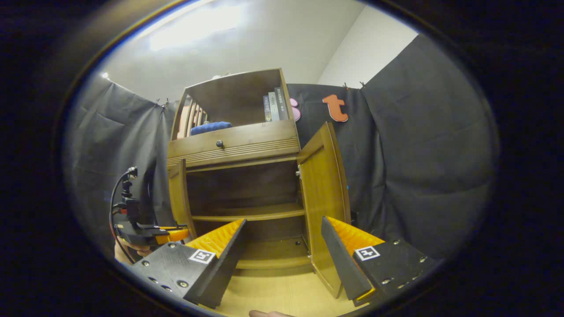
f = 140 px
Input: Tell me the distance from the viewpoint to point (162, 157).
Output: 732 mm
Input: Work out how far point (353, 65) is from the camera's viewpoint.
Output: 1228 mm
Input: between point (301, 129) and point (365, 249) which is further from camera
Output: point (301, 129)
